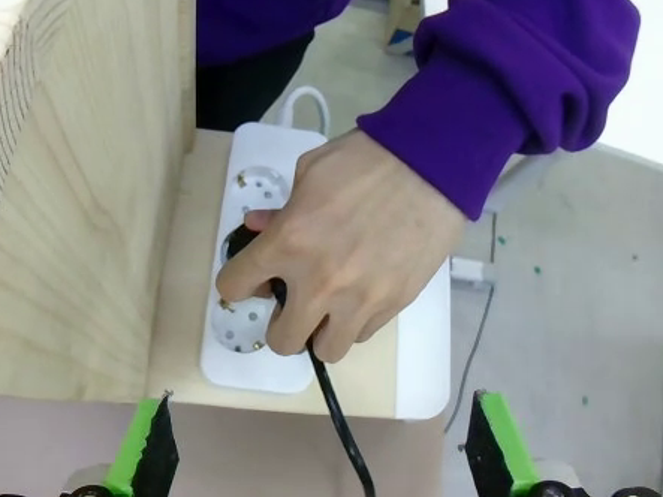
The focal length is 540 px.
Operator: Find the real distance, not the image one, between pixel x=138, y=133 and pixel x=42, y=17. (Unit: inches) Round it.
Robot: Approx. 5 inches
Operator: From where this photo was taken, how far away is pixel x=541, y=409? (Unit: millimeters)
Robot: Approx. 1422 millimeters
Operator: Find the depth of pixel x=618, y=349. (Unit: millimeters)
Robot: Approx. 1538 millimeters
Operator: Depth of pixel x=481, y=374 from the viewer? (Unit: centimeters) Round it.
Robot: Approx. 142 centimeters
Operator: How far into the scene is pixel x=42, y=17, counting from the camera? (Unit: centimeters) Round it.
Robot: Approx. 9 centimeters
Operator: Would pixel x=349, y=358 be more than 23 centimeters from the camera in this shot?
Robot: Yep
